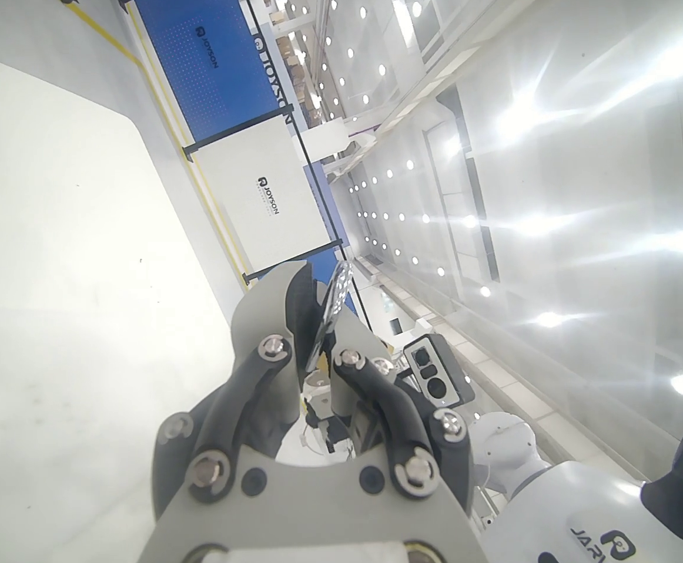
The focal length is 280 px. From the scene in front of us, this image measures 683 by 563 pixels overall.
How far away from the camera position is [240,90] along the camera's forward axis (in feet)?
8.869

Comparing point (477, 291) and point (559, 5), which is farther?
point (477, 291)

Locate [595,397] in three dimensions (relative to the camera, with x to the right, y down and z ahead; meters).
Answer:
(4.388, 2.005, 4.766)

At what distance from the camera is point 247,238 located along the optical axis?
3123 mm

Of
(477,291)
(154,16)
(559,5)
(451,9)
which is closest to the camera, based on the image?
(154,16)

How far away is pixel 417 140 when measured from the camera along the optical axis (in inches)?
260.84

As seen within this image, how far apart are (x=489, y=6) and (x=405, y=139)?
11.472 feet

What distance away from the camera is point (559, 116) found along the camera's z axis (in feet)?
12.295

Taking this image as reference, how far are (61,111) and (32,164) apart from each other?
0.431ft

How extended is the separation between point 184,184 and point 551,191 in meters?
4.975

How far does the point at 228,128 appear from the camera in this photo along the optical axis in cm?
279.4

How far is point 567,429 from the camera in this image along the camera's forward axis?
5248 mm

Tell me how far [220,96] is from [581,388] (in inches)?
277.06

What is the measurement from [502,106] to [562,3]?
1463mm

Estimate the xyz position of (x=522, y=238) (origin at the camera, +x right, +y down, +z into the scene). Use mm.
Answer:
(3194, -765, 5070)

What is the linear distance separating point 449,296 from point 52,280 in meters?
8.279

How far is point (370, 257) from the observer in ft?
32.898

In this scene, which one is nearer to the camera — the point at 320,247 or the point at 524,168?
the point at 320,247

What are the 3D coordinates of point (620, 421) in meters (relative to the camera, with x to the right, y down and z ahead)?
(4.572, 2.284, 4.400)

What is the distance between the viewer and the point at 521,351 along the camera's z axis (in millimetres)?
6091

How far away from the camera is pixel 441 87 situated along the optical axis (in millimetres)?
5376

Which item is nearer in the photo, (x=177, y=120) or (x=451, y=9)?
(x=177, y=120)

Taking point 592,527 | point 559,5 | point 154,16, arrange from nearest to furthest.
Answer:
point 592,527 < point 154,16 < point 559,5
